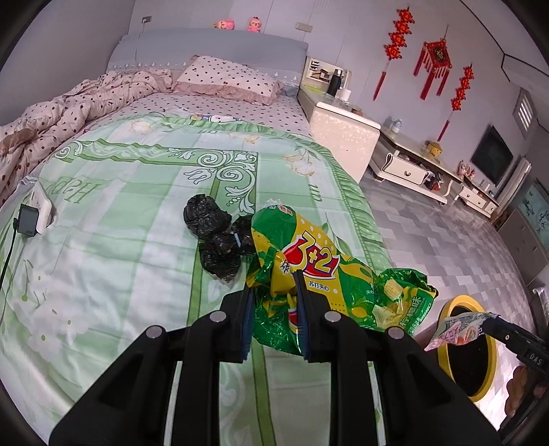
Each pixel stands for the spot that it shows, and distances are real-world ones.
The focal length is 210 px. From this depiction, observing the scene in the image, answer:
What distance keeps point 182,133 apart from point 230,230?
1.535 ft

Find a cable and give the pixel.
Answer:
(9, 260)

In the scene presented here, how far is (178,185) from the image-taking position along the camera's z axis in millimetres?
434

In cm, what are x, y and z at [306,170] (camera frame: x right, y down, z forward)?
(8.4, -14.3, 56.0)

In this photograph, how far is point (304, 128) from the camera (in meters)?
1.024

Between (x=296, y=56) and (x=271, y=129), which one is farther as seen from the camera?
(x=296, y=56)

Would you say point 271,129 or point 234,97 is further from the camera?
point 234,97

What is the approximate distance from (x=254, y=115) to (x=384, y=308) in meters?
1.170

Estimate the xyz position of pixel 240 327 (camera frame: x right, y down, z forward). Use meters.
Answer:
(-0.014, 0.041, 0.074)

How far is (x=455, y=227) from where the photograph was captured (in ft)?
6.018

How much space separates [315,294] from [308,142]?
2.515ft

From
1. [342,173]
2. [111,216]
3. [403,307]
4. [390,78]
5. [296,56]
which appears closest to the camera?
[403,307]

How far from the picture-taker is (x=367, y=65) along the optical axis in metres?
1.648

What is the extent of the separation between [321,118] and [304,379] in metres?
1.202

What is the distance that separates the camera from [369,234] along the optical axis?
1.446 feet

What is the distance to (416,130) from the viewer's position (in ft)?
7.003

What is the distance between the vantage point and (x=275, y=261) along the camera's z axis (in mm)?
106

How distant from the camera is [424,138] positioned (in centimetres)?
219.5
